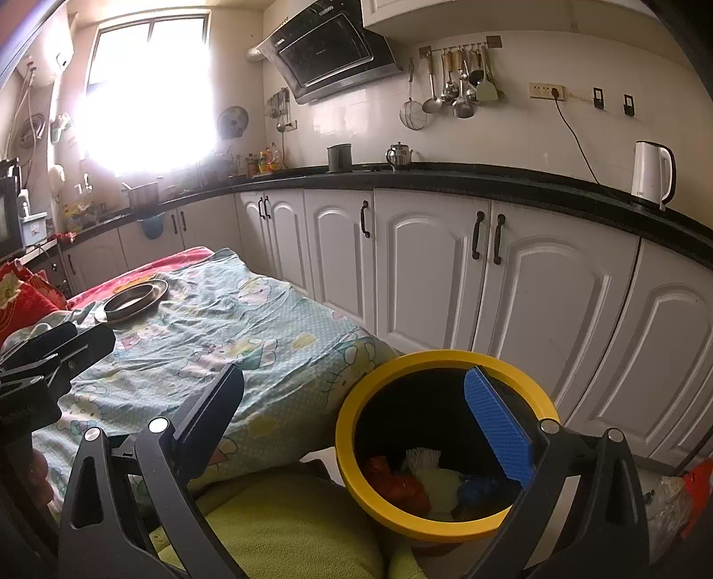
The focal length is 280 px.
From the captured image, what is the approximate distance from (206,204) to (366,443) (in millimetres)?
1733

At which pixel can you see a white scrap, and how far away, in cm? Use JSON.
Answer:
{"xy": [424, 459], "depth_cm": 38.6}

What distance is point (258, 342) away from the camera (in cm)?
34.6

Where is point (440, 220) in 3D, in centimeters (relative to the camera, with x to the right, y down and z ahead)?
(23.6, -19.9, 71.0)

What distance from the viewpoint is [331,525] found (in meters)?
0.19

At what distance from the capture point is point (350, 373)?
32.2 cm

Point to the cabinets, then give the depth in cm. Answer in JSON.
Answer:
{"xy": [428, 267], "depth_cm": 79.7}

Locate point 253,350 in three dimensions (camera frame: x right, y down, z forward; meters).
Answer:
(-0.131, 0.074, 0.332)

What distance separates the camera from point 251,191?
1469 millimetres

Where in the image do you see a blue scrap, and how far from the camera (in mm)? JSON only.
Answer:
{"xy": [479, 488], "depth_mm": 306}

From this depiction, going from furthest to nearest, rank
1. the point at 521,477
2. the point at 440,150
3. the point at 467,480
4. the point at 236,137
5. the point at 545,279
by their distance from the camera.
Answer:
the point at 236,137 → the point at 440,150 → the point at 545,279 → the point at 467,480 → the point at 521,477

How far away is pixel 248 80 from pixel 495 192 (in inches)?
97.46

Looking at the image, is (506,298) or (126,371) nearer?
(126,371)

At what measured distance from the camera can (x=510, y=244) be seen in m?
0.59

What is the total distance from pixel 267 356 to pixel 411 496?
277 millimetres

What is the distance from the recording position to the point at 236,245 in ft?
5.76

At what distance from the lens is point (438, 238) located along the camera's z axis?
737 mm

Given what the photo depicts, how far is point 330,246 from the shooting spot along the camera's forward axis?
3.624 ft

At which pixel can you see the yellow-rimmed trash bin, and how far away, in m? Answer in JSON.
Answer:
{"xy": [352, 450], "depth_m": 0.253}

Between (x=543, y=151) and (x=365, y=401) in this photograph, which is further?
(x=543, y=151)

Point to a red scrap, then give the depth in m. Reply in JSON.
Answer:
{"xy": [397, 483], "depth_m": 0.309}

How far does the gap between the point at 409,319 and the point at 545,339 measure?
47.0 cm
